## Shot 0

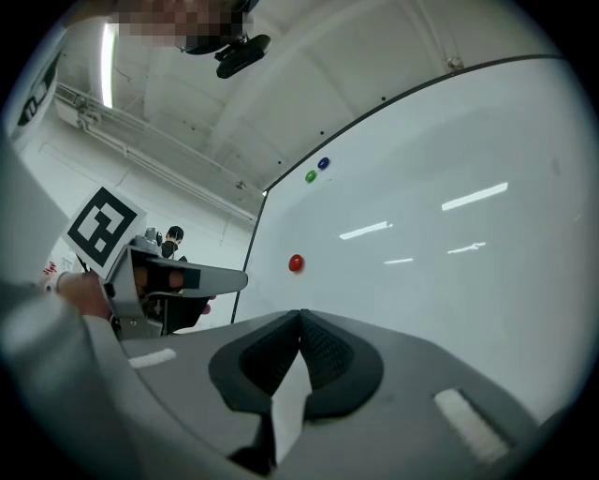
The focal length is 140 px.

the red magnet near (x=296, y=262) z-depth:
9.3 inches
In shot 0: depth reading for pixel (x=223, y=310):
93.5 inches
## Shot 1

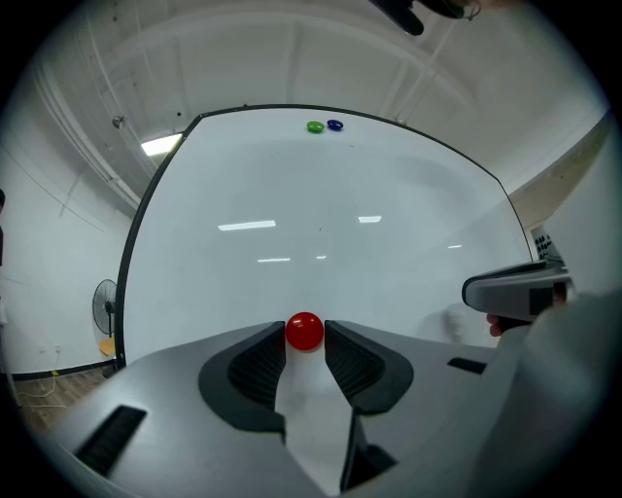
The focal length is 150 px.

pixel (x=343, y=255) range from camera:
5.3 inches
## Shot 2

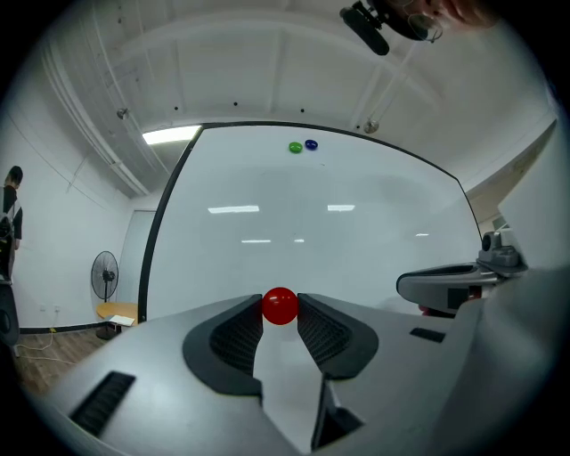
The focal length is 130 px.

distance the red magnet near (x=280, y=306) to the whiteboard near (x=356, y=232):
6.7 inches
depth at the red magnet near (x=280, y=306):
4.1 inches
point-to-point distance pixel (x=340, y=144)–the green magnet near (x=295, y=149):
5.2 inches
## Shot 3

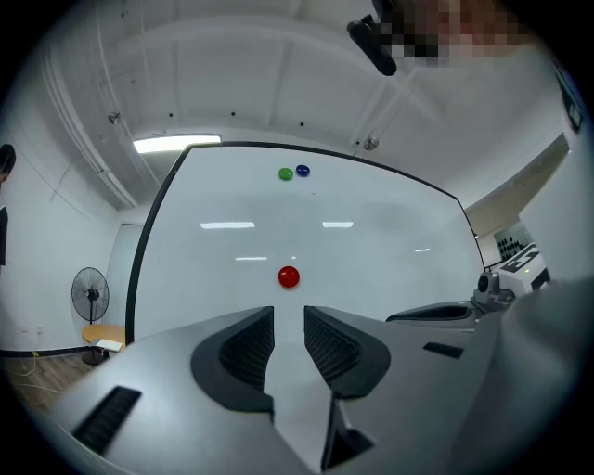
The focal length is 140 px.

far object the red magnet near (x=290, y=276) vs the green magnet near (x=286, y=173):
the green magnet
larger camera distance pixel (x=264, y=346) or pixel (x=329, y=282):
pixel (x=329, y=282)
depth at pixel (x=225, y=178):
9.7 inches
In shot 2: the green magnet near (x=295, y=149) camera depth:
10.1 inches
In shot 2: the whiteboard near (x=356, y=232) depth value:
8.2 inches
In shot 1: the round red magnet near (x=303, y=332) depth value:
4.1 inches
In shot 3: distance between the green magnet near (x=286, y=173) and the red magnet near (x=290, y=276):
7.9 inches
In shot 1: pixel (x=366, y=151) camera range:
7.8 inches
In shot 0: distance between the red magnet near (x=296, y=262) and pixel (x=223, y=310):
115.9 inches
